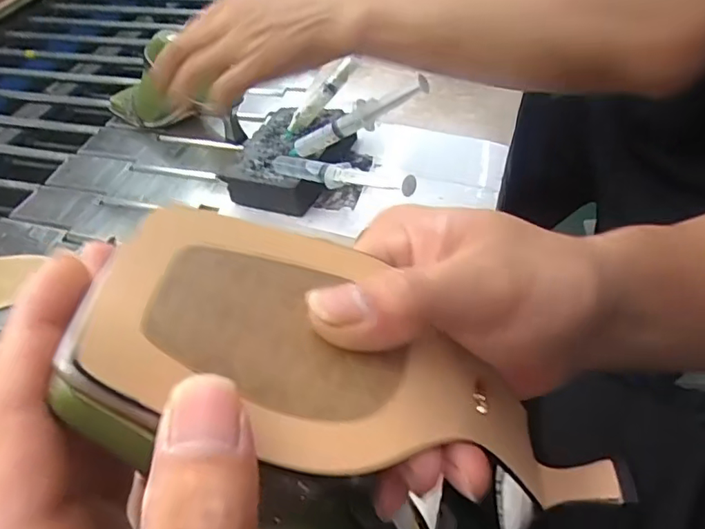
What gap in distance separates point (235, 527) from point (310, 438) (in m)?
0.040

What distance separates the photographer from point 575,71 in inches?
16.03

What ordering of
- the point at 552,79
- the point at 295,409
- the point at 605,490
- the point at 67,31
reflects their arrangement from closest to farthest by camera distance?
the point at 295,409
the point at 605,490
the point at 552,79
the point at 67,31

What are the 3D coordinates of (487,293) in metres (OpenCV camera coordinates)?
(0.044, 0.010, 0.178)

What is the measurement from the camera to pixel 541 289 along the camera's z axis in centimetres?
18.5

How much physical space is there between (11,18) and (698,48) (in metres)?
1.202

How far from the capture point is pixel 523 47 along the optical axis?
1.328ft

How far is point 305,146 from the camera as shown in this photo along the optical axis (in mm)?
505

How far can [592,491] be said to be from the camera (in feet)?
0.760

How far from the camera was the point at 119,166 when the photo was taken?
2.285ft

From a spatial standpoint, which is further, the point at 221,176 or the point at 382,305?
the point at 221,176

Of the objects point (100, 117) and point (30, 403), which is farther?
point (100, 117)

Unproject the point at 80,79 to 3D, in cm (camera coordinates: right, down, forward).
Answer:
(-42.8, -29.2, 88.8)

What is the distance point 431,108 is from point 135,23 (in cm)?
68.8

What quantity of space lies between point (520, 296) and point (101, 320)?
0.125 metres

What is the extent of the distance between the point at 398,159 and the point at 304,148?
95 millimetres

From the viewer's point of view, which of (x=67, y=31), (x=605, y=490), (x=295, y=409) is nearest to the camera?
(x=295, y=409)

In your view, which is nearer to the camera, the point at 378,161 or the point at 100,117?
the point at 378,161

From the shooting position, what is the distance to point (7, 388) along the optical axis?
0.414 ft

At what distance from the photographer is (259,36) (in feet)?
1.329

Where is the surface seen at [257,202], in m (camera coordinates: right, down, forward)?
(-0.087, -0.057, 0.513)

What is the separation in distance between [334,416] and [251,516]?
45 millimetres

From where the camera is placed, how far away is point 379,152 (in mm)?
563
